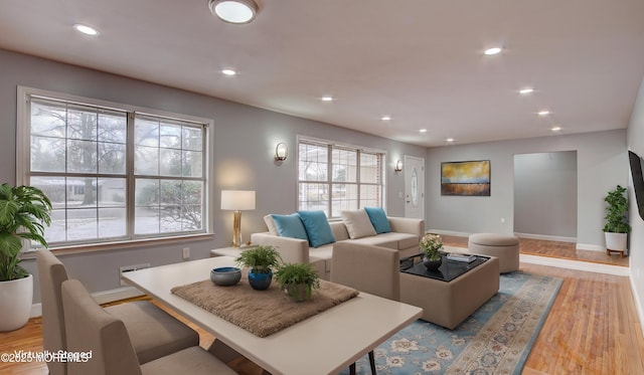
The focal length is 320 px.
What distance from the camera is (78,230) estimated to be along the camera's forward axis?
10.8ft

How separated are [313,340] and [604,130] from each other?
7.49m

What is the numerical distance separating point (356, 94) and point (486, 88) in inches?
58.2

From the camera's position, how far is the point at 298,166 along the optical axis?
523 centimetres

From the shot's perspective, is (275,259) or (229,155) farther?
(229,155)

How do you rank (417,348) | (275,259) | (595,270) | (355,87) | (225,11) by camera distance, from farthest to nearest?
(595,270) → (355,87) → (417,348) → (225,11) → (275,259)

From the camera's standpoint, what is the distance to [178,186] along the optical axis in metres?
3.99

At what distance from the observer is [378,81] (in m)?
3.54

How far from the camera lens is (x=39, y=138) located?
3.06 metres

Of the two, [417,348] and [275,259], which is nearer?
[275,259]

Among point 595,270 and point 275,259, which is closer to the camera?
point 275,259

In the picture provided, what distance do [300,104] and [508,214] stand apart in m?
5.76

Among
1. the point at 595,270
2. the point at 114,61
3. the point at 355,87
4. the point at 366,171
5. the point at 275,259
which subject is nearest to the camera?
the point at 275,259

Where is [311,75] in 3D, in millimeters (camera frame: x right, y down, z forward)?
(-109, -1154, 3355)

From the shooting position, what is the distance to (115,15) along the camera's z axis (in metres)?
2.21

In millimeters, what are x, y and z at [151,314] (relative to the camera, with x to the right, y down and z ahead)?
(-1009, 750, 1921)

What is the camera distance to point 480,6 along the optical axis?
6.72ft

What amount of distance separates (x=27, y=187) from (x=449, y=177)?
8.11 m

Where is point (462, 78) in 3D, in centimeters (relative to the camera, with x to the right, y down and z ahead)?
(147, -114, 339)

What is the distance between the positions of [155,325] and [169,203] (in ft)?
7.83

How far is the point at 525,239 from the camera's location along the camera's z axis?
786cm

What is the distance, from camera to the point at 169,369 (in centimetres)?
135

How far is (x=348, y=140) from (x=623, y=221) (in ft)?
16.5
